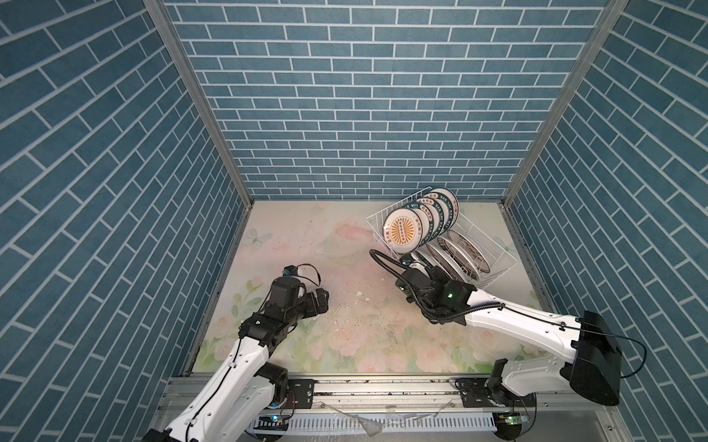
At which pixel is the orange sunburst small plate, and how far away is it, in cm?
(403, 229), 103.5 cm
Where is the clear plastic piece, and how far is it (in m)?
(370, 427), 0.700 m
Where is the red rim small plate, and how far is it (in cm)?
(455, 210), 102.9 cm
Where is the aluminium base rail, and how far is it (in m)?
(297, 392), 0.747 m
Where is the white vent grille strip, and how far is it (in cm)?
(471, 422), 71.5 cm
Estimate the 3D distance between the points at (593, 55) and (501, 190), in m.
0.564
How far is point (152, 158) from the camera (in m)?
0.709
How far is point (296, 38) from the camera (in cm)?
77.6
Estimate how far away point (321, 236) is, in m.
1.104
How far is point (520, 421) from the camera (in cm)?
70.8
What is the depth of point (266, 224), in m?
1.147
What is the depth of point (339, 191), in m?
1.236
